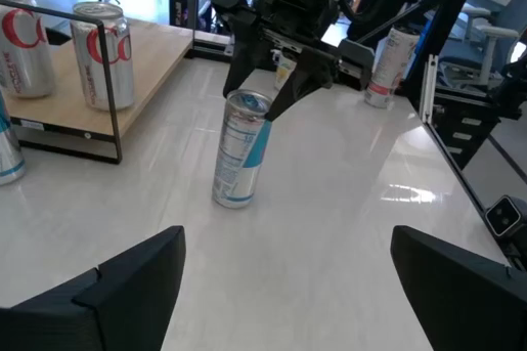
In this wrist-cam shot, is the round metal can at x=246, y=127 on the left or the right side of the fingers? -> left
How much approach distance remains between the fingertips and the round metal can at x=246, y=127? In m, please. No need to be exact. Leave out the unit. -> 0.25
